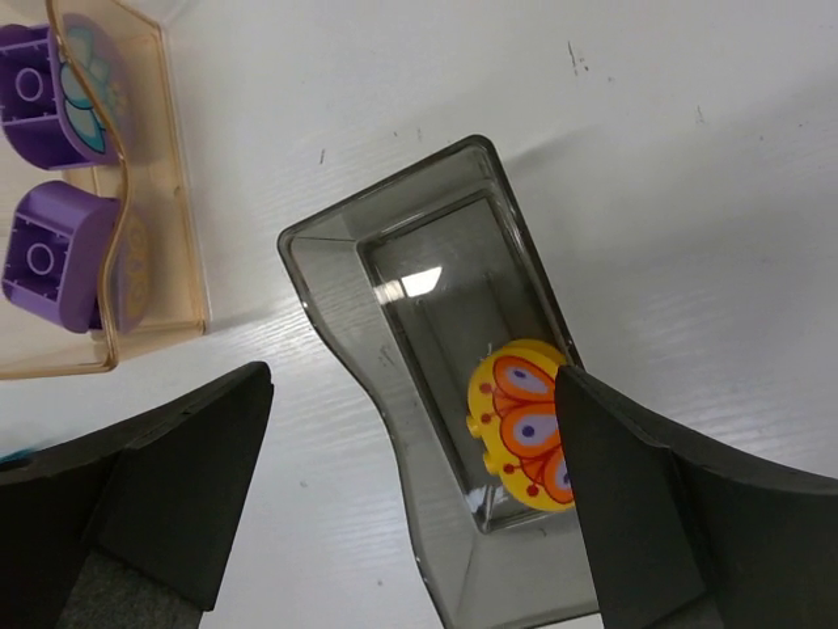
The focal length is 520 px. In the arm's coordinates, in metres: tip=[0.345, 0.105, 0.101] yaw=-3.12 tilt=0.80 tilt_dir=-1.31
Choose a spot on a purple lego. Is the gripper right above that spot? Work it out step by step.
Purple lego: at (62, 228)
Going straight down, the gripper lands at: (464, 335)
Error right in the picture ~ -0.163 m
Error up in the picture ~ 0.048 m
Picture right, in the arm's axes = (cos(yaw), sin(yaw)) = (cos(-3.12), sin(-3.12)) = (-1.000, -0.022)
Picture up, in the arm's axes = (-sin(yaw), cos(yaw)) = (0.022, -1.000)
Move = error right * picture right + error up * picture up = -0.163 * (-1.000, -0.022) + 0.048 * (0.022, -1.000) = (0.164, -0.044) m
Target = tip + move = (0.345, 0.105) + (0.164, -0.044) = (0.509, 0.061) m
Distance to move = sqrt(0.164**2 + (-0.044)**2) = 0.170 m
Lined up (within 0.02 m)? 0.170 >= 0.02, so no
